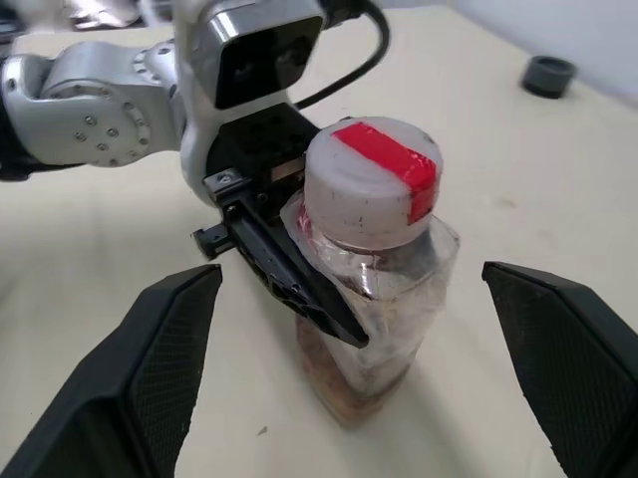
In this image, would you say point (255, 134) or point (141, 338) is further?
point (255, 134)

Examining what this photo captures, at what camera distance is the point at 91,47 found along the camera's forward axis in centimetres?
22.3

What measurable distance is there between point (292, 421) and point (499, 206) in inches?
11.09

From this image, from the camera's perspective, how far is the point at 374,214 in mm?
114

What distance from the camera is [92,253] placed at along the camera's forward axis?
1.054ft

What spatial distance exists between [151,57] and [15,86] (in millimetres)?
73

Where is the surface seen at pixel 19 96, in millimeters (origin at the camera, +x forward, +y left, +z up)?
(209, 159, 79)

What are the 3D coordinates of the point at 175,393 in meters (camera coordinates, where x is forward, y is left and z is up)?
(0.073, 0.026, -0.028)

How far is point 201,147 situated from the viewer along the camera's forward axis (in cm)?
19.3

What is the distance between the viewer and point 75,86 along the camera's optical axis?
21.0 centimetres

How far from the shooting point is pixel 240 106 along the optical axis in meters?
0.177

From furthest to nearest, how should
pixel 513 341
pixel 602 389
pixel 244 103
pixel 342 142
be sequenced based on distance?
pixel 244 103 → pixel 342 142 → pixel 513 341 → pixel 602 389

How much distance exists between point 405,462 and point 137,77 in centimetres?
26.4

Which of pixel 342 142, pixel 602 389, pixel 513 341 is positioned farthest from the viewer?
pixel 342 142

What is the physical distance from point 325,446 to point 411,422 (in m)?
0.053

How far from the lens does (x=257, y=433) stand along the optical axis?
228mm

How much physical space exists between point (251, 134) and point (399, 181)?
0.092 m

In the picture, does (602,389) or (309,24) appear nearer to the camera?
(602,389)

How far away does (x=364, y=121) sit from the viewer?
140mm

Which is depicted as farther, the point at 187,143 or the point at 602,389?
the point at 187,143

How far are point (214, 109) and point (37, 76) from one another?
0.127 m

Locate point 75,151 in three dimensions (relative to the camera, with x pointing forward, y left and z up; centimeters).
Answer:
(23.3, 14.3, 5.4)

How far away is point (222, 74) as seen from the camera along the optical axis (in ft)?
0.502
